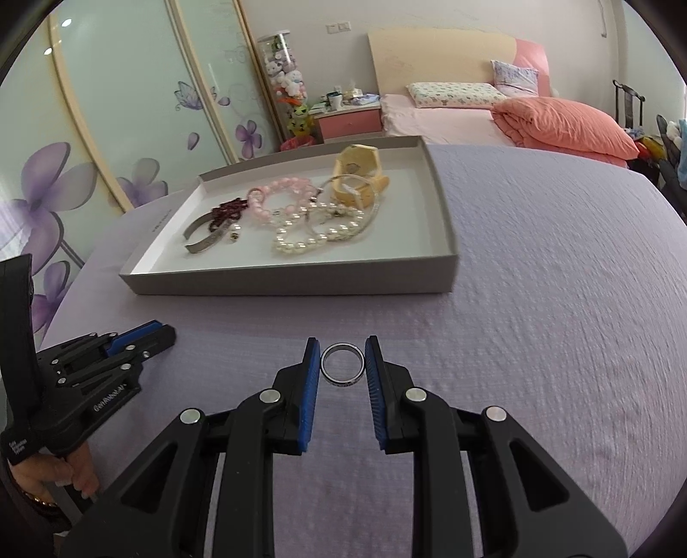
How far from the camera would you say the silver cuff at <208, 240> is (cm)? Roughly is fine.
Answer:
25
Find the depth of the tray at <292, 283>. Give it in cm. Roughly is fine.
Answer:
18
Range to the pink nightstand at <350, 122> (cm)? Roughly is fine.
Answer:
163
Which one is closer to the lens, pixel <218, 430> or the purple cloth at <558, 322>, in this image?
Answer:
pixel <218, 430>
